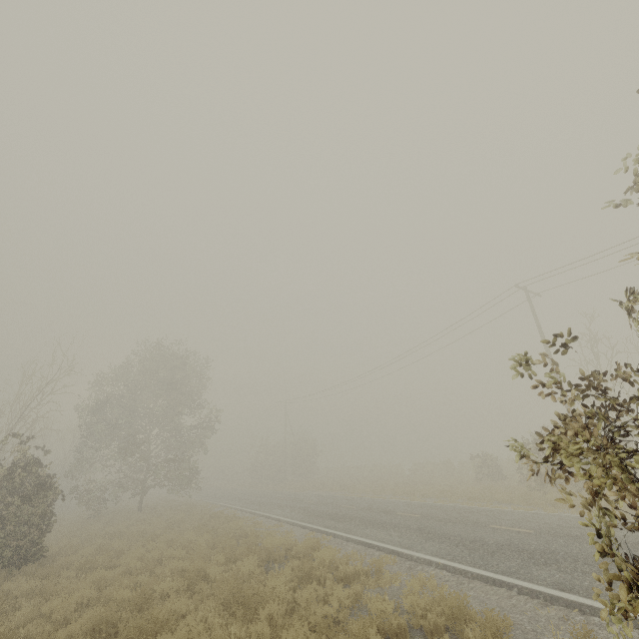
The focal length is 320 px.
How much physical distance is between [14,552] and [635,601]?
17.8 m

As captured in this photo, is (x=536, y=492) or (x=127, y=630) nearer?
(x=127, y=630)

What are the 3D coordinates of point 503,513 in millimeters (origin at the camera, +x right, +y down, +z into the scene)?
(7635, 8049, 13242)

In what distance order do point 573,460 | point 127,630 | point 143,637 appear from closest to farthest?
point 573,460
point 143,637
point 127,630

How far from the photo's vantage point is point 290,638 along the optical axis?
16.9 feet

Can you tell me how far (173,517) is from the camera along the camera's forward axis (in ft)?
68.4

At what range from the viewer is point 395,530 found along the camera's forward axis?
12195mm

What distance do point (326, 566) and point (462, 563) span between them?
11.7ft

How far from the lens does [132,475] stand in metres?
28.2

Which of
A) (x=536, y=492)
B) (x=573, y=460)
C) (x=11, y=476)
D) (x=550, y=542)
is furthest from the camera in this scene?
(x=536, y=492)

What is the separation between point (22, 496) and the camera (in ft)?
39.6

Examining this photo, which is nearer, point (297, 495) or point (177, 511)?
point (177, 511)

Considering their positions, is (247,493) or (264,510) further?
(247,493)

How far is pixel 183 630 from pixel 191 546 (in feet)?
23.8

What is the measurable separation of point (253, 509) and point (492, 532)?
1678 cm

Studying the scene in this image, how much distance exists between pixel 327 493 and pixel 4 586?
23.3 m

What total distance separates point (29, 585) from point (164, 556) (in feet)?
12.6

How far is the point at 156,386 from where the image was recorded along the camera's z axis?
27797 mm

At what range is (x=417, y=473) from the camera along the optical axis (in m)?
34.5

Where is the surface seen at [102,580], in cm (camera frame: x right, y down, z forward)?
(-661, 795, 973)

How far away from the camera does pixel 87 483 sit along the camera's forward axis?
24453mm
